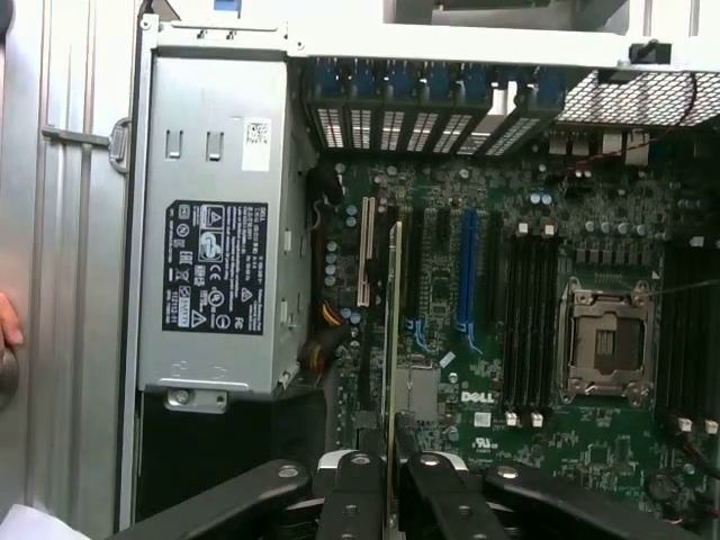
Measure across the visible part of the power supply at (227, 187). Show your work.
Actual size: about 16.1 cm
Edges: (221, 390), (231, 60)
Apparent size = sqrt((231 - 221)^2 + (390 - 60)^2) = 330 px
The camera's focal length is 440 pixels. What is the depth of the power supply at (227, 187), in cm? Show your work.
Depth = focal length * actual size / apparent size = 440 * 16.1 / 330 = 21.5 cm
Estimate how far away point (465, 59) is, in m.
0.208
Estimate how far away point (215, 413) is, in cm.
21.6
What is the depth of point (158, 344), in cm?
21.6
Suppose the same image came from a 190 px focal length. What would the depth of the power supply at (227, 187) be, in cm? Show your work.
Depth = focal length * actual size / apparent size = 190 * 16.1 / 330 = 9.3 cm
